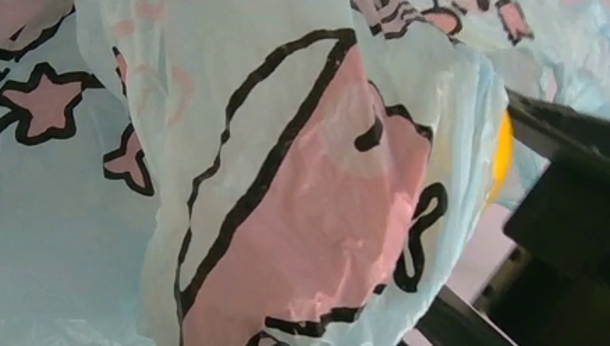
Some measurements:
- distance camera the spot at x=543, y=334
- Depth: 8.9 in.
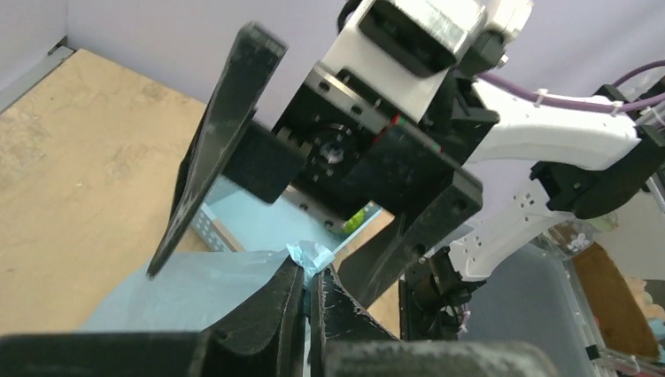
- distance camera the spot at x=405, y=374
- Depth: 1.2 in.
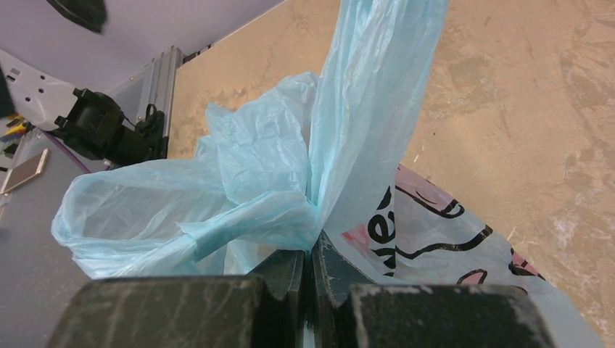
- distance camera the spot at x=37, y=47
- Depth: 25.5 in.
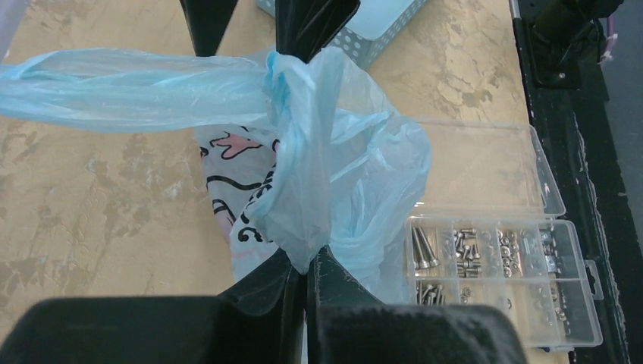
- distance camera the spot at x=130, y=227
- Depth: 14.1 in.
